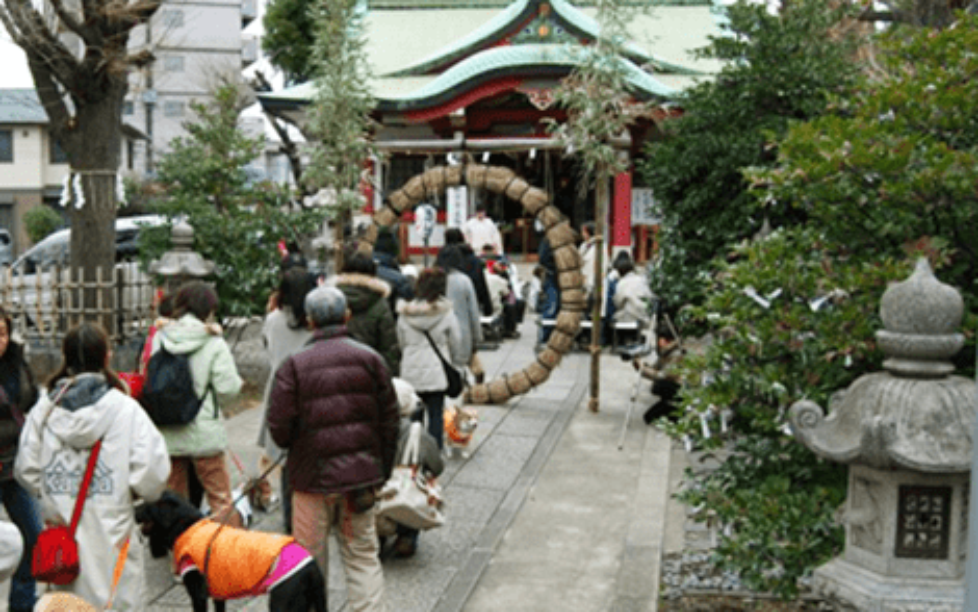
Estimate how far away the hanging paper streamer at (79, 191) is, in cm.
1160.2
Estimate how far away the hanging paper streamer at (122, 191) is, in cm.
1201.6
